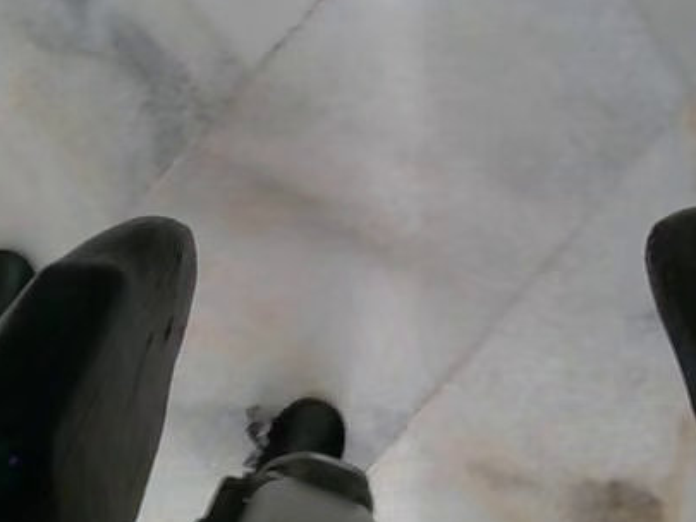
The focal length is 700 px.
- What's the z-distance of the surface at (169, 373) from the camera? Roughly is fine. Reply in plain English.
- I'd estimate 10 centimetres.
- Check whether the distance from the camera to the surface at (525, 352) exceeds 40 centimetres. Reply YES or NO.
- YES
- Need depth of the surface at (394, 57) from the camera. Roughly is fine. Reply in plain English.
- Roughly 64 centimetres.
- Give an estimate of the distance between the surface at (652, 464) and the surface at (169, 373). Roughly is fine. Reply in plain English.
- I get 66 centimetres.
